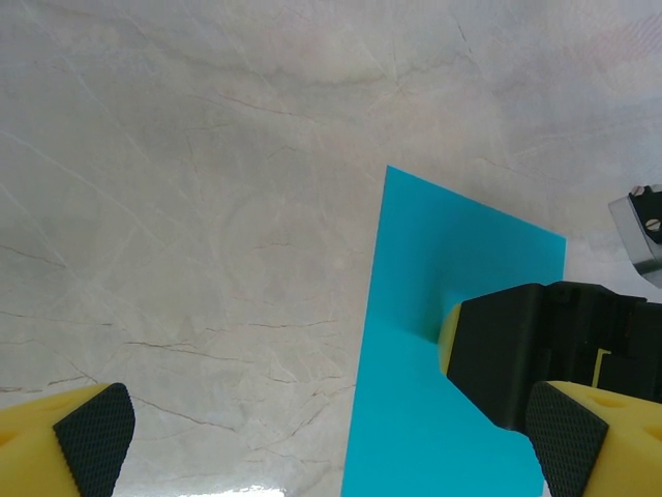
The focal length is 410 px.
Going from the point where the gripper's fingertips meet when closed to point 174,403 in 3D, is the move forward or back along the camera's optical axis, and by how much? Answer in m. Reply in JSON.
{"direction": "forward", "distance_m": 0.055}

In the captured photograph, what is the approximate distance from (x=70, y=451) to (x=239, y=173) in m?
0.113

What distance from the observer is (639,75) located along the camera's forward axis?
395 mm

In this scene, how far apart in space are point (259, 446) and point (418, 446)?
0.098 m

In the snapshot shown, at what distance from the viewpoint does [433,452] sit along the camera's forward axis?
227 mm

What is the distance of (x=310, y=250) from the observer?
0.181 meters

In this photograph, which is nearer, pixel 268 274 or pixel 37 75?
pixel 37 75

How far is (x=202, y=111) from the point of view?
0.505ft

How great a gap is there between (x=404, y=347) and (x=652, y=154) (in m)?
0.388

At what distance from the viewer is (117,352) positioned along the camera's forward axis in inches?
5.41

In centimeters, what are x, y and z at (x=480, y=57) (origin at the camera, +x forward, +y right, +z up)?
(25.1, 9.7, 12.0)

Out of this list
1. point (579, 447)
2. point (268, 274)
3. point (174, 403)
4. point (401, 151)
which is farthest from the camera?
point (401, 151)

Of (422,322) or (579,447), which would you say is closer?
(579,447)

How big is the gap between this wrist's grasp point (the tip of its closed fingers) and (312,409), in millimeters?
96

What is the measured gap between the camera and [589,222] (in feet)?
1.097

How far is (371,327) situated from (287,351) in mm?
48

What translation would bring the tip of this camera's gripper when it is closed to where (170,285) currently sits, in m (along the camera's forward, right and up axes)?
(0.055, -0.057, 0.022)

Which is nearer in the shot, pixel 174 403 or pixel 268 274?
pixel 174 403

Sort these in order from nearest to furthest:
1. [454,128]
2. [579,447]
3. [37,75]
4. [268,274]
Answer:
[579,447] → [37,75] → [268,274] → [454,128]

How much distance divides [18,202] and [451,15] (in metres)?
0.236

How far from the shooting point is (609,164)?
35.7 centimetres

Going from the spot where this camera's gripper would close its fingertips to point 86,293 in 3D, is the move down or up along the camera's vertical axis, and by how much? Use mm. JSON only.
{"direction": "up", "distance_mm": 21}

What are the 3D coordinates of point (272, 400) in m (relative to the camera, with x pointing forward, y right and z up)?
(0.170, -0.022, -0.063)

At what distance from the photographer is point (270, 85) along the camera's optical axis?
17.0 centimetres

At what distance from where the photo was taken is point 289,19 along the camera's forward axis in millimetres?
175

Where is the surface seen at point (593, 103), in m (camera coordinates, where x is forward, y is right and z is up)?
(0.339, 0.226, 0.124)

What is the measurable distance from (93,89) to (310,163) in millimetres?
86
